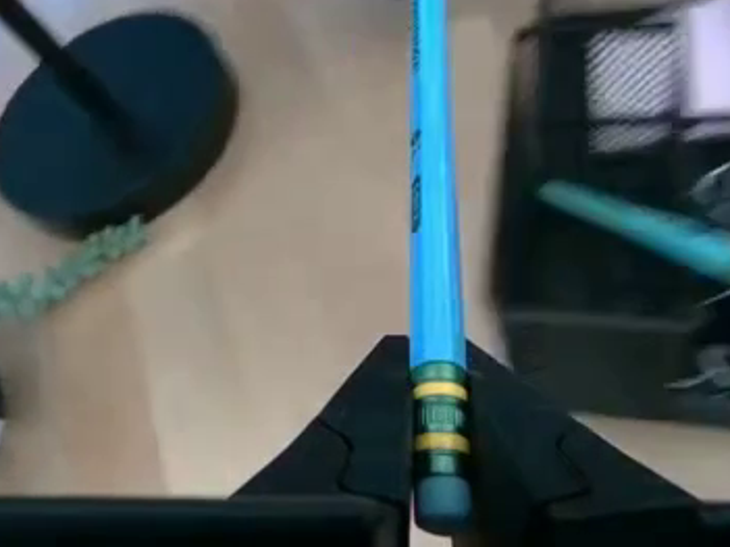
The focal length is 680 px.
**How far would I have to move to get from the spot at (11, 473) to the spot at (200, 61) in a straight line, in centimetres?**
Around 23.5 cm.

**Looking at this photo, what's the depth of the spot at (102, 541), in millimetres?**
It's about 35 mm away.

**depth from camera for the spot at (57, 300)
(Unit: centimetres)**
Close to 36.1 cm.

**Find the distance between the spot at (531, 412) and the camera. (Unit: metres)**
It's 0.077 m away.

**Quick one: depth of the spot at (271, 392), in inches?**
That's 11.9 in.

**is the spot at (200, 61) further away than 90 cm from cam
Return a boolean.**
False

